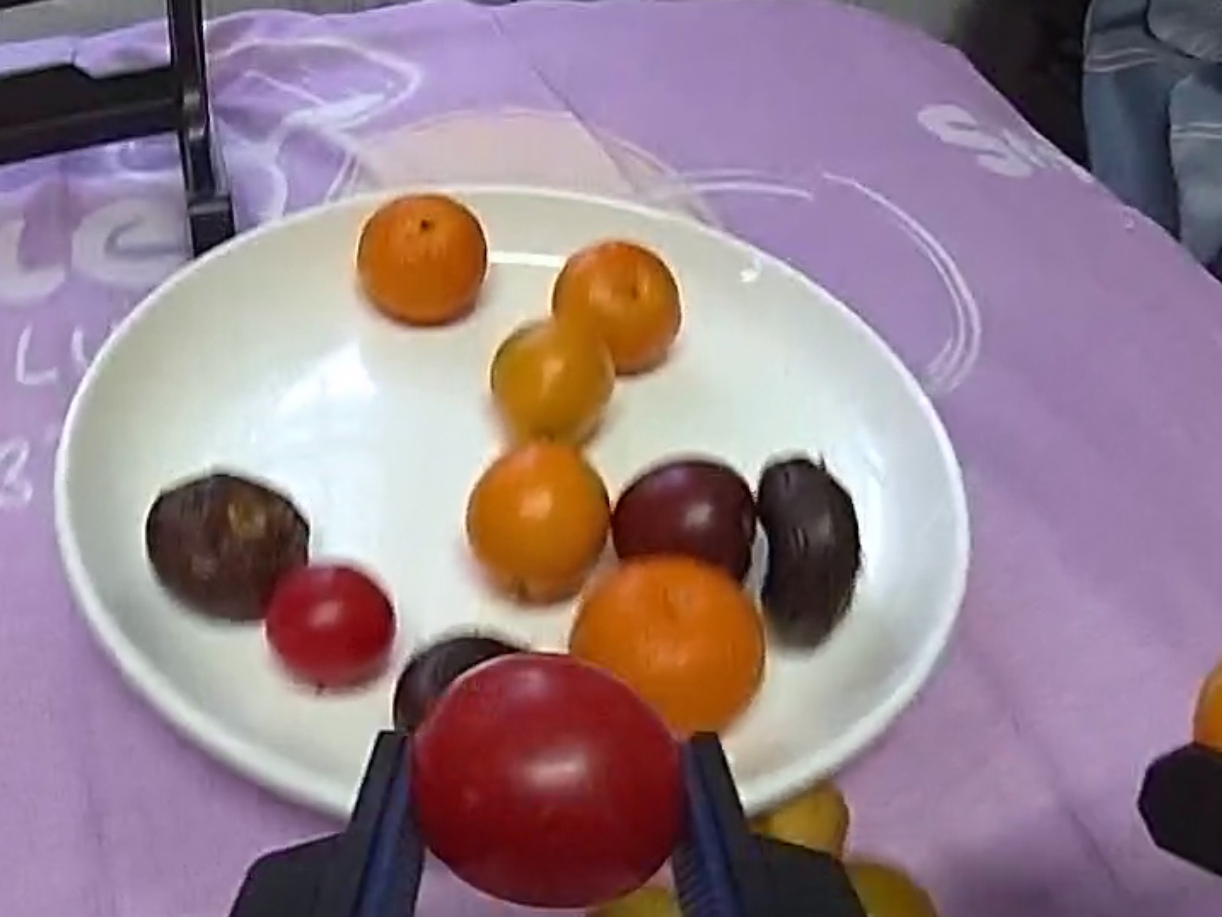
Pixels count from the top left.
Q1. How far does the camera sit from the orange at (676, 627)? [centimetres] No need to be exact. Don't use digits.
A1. twenty-three centimetres

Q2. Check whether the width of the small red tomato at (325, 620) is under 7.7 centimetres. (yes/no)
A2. yes

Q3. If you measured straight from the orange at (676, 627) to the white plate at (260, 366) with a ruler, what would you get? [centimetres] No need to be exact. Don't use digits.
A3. seventeen centimetres

